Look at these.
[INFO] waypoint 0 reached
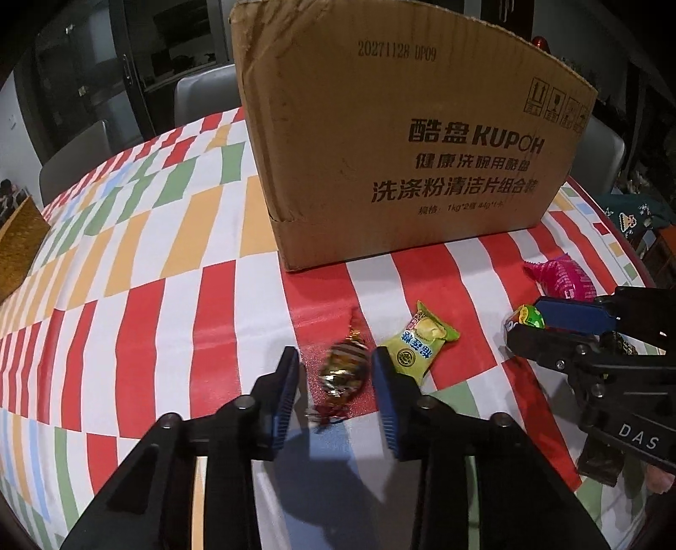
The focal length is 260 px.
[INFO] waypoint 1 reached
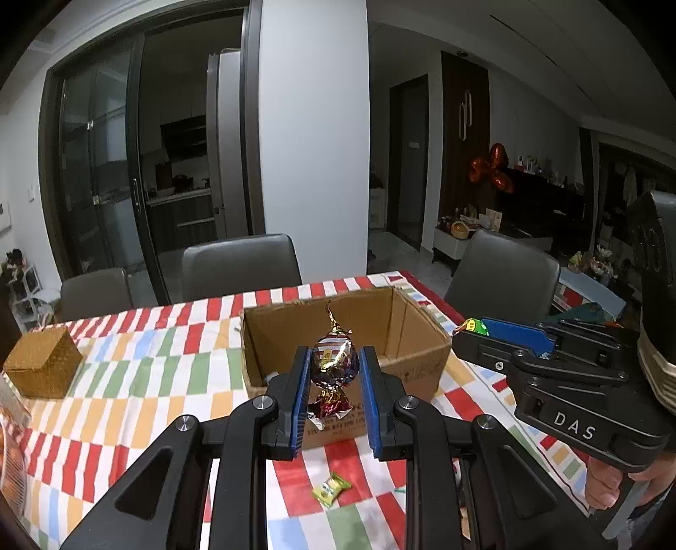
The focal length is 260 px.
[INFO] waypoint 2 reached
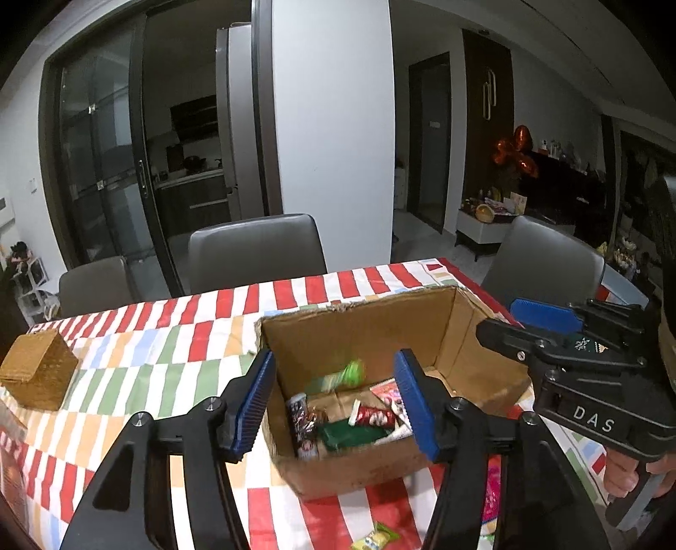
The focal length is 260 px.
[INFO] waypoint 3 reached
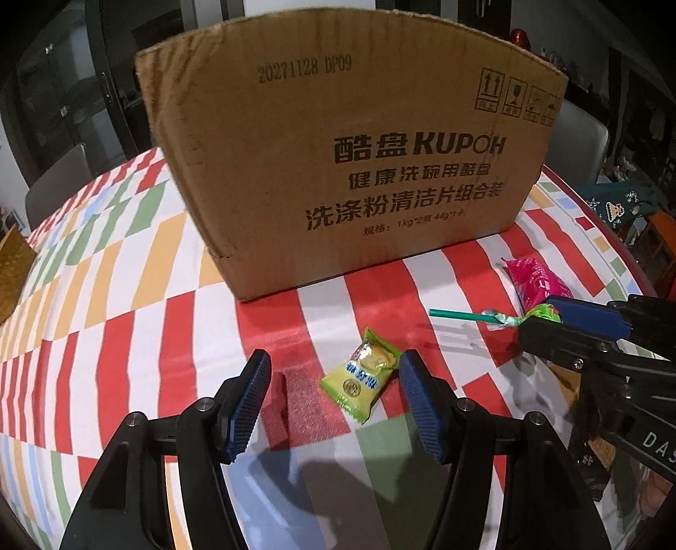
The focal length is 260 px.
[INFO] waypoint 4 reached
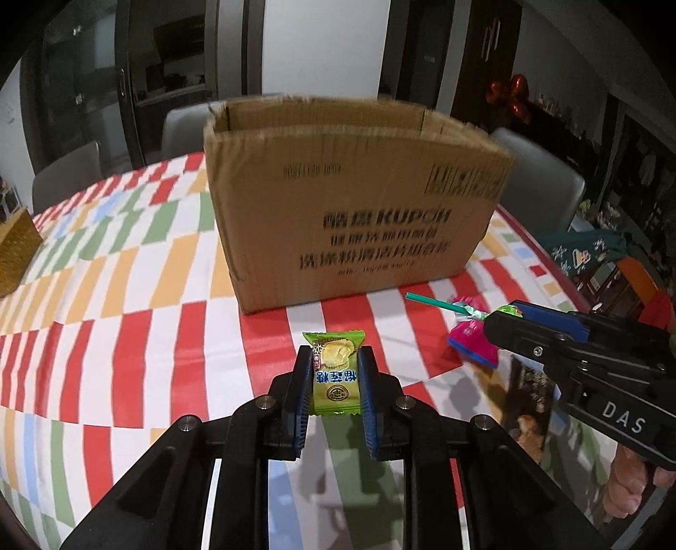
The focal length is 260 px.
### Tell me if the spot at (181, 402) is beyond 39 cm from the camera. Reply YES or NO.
NO

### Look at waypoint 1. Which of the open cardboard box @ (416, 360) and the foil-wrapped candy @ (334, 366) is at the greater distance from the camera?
The open cardboard box

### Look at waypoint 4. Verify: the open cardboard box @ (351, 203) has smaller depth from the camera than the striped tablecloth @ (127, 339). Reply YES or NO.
YES

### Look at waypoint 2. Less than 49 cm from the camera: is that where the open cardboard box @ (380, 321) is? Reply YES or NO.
YES

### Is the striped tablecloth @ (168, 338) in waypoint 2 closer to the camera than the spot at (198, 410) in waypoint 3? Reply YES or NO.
NO

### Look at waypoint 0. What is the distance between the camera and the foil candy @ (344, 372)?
11.8 cm

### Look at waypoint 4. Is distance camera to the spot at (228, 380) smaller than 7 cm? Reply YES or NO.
NO

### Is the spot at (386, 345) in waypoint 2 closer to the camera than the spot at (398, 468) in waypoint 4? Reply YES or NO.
NO

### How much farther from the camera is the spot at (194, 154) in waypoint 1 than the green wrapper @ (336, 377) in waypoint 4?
266.1 cm

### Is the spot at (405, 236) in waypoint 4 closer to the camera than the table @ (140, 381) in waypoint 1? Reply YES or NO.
YES

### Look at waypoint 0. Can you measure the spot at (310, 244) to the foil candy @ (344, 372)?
7.3 cm

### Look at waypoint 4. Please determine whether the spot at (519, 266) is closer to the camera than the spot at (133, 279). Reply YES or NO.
NO

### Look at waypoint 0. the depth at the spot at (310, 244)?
14.6 cm

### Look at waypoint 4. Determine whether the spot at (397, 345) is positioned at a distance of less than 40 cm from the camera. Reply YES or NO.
YES

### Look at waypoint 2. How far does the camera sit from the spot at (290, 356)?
27.5 cm

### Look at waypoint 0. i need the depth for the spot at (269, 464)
10.3 cm

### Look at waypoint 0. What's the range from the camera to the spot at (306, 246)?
14.6 cm

